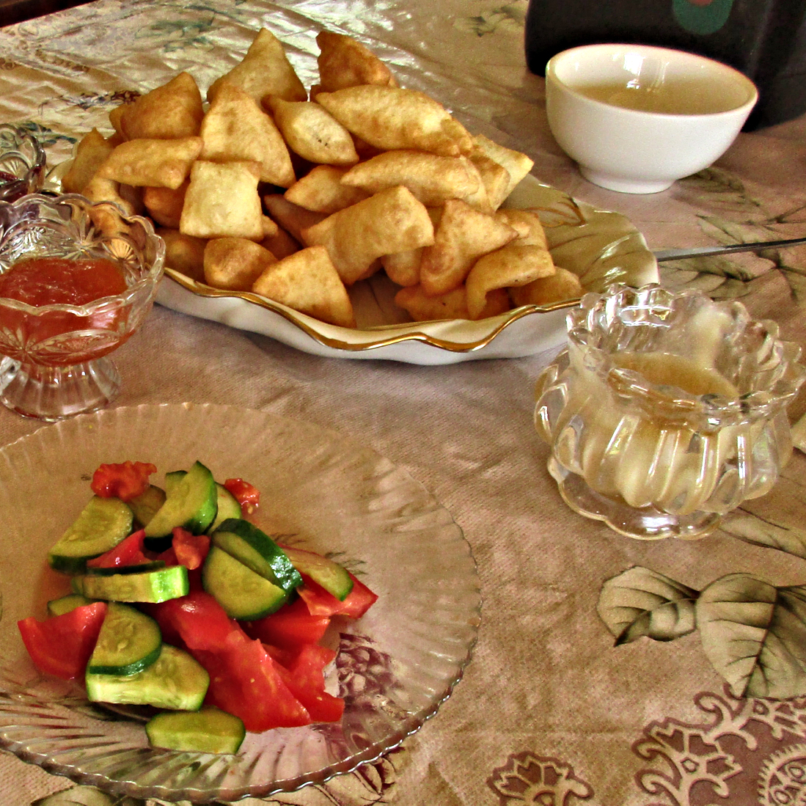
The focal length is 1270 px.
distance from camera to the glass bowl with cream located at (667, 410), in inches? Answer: 17.9
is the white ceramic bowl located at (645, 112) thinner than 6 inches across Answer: Yes.
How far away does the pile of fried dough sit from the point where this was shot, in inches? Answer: 22.7
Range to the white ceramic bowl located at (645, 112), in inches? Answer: 25.5
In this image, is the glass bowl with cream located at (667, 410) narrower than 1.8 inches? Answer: No.
